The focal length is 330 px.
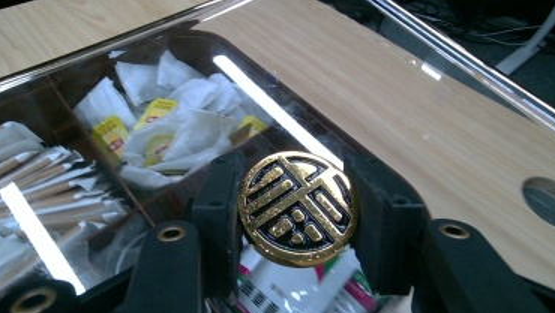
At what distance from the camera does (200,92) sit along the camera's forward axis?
9.43 inches

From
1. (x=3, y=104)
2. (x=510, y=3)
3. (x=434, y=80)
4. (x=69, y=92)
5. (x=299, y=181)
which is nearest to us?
(x=299, y=181)

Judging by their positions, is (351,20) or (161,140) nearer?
(161,140)

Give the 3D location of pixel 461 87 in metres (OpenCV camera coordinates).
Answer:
(0.199, -0.075, 0.359)

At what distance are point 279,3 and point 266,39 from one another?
0.283 ft

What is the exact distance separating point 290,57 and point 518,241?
0.876ft

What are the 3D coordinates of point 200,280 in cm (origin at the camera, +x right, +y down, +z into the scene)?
(-1.3, 2.1, 5.6)

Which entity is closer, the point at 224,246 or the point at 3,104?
the point at 224,246

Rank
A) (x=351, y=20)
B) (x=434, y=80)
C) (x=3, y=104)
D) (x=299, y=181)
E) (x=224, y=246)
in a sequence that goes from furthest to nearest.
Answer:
(x=351, y=20) > (x=434, y=80) > (x=3, y=104) > (x=299, y=181) > (x=224, y=246)

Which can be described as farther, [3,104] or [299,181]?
[3,104]

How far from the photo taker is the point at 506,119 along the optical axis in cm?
33.4

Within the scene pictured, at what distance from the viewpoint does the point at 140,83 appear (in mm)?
249

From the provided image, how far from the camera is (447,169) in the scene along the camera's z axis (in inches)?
11.31

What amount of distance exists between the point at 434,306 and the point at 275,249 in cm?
3.8

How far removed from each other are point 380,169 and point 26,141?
9.06 inches

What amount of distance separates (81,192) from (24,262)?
49 millimetres

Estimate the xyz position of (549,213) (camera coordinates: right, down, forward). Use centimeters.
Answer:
(22.0, 4.6, 27.0)

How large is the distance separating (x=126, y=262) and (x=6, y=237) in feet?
0.217

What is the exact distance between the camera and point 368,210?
0.083 meters

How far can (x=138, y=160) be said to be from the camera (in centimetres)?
20.8

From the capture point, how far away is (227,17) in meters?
0.400

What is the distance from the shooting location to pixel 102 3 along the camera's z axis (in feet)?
1.291

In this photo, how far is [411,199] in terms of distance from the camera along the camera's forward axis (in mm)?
75
